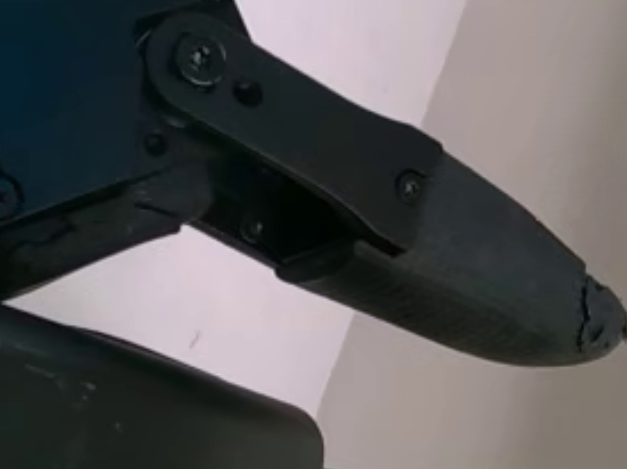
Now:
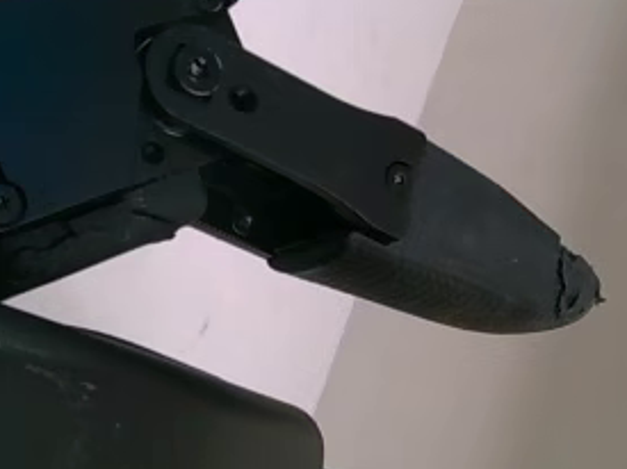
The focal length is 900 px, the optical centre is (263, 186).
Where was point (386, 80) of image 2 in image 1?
[389, 86]
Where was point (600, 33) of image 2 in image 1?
[607, 39]
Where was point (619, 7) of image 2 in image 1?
[626, 13]
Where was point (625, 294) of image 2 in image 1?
out of view
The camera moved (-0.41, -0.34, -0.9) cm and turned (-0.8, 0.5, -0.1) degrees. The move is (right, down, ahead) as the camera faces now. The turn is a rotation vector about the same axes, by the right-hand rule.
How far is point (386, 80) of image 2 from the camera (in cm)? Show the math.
In image 1: (389, 86)
Lens distortion: small
Without the rotation = (389, 86) rotated by (0.8, -0.5, 0.1) degrees = (381, 74)
Disparity in y = 74 - 80 = -6 px, too small to triangulate
Depth ~ 60.0 cm
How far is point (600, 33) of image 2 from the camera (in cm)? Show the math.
In image 1: (607, 39)
Lens distortion: small
Without the rotation = (607, 39) rotated by (0.8, -0.5, 0.1) degrees = (599, 27)
Disparity in y = 27 - 33 = -6 px, too small to triangulate
Depth ~ 78.5 cm
